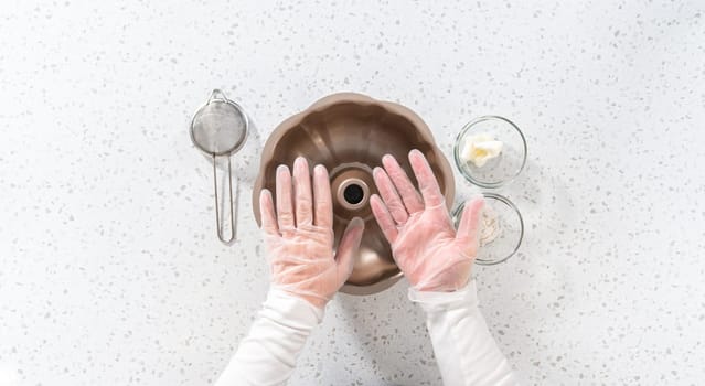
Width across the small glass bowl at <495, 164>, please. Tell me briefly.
Somewhere near 0.09 m.
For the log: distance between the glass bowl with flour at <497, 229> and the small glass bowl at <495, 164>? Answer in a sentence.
It's about 0.08 m.
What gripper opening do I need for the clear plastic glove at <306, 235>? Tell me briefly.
Somewhere near 0.12 m.
